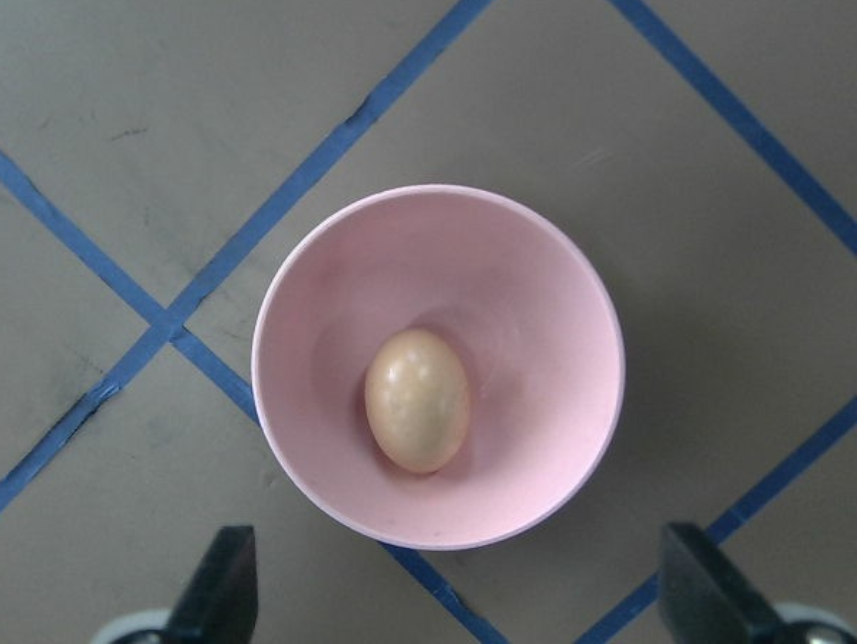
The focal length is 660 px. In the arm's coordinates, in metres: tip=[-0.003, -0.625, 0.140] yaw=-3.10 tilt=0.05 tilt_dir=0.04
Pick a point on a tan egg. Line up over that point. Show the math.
Tan egg: at (416, 392)
Spot straight below the gripper: (446, 422)
Offset right in the picture ≈ -0.011 m
Offset up in the picture ≈ 0.012 m
Picture right, in the arm's axes = (cos(yaw), sin(yaw)) = (cos(-3.10), sin(-3.10)) = (-0.999, -0.042)
Picture up, in the arm's axes = (-sin(yaw), cos(yaw)) = (0.042, -0.999)
Move = offset right × picture right + offset up × picture up = -0.011 × (-0.999, -0.042) + 0.012 × (0.042, -0.999) = (0.011, -0.012) m
Target = tip + move = (-0.003, -0.625) + (0.011, -0.012) = (0.008, -0.637) m
Length of the move = √(0.011² + (-0.012)²) = 0.016 m
Lined up already (within 0.02 m)? 0.016 < 0.02, so yes
